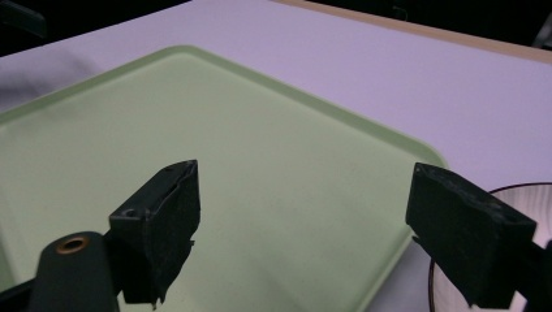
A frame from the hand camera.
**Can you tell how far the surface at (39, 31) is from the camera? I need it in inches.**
12.4 inches

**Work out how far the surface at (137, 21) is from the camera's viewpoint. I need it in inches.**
20.0 inches

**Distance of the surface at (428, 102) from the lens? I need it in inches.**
11.0 inches

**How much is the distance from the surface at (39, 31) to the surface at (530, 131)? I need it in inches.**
19.8 inches

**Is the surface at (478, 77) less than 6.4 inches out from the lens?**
no

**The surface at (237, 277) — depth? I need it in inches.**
6.6 inches

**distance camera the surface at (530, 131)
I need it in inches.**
9.4 inches

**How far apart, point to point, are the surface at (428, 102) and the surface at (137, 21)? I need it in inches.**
19.7 inches

